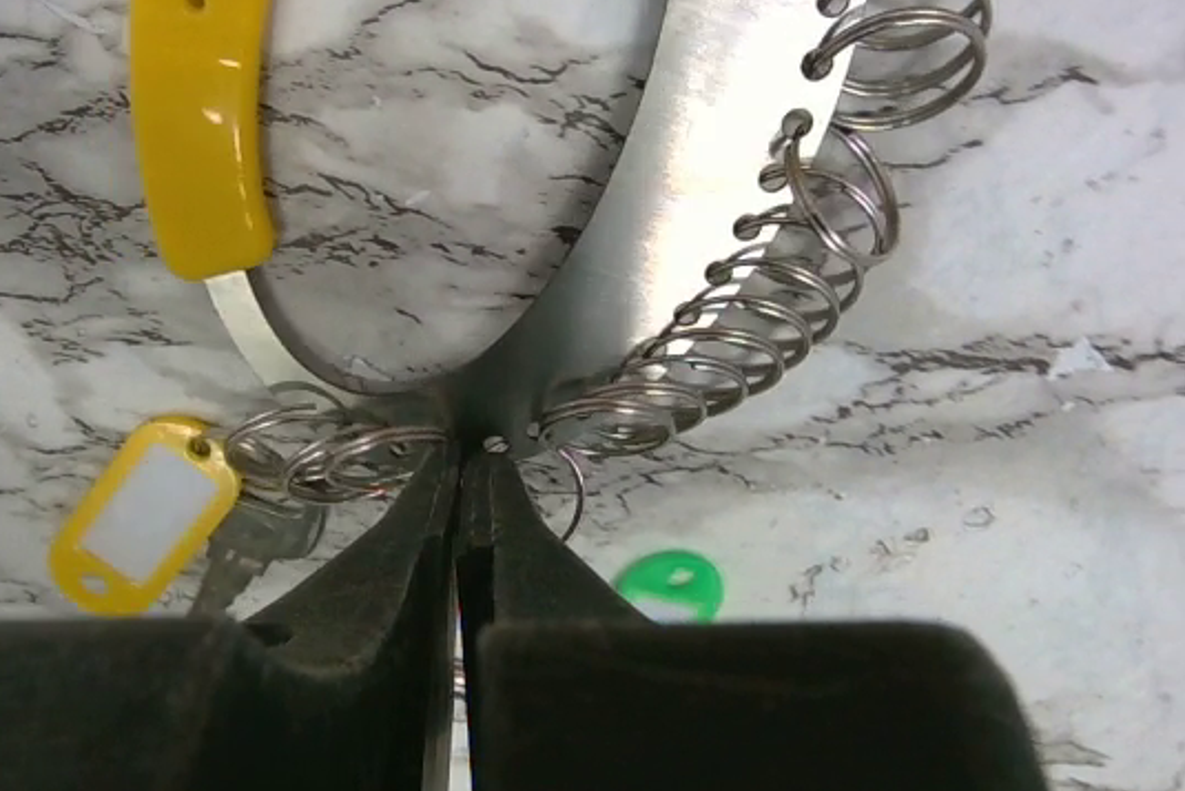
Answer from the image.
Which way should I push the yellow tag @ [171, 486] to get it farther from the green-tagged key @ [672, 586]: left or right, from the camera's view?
Left.

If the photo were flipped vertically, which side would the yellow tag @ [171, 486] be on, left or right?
Left.

